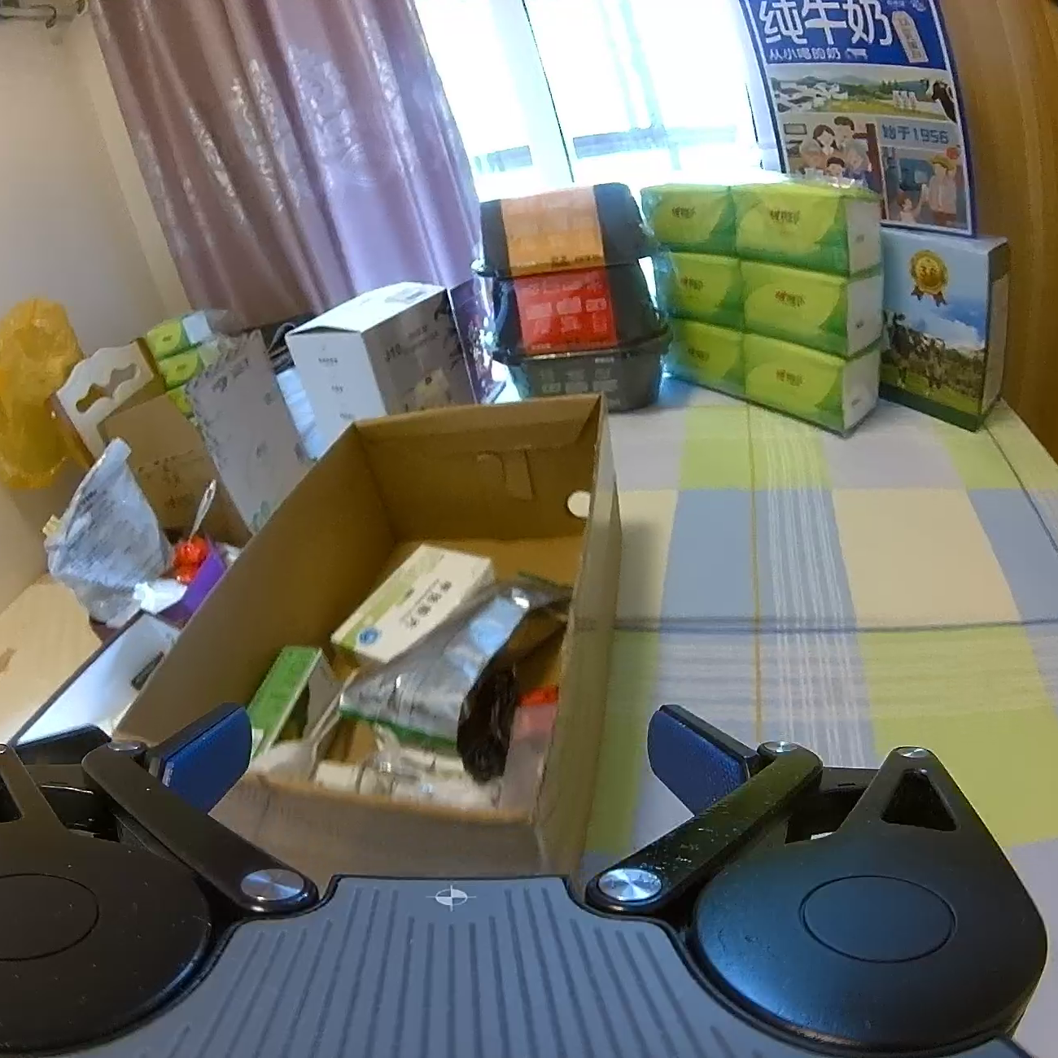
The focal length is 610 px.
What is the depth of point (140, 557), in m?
1.116
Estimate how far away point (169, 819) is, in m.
0.067
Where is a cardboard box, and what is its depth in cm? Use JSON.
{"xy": [381, 354], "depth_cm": 56.6}
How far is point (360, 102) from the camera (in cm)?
125.0
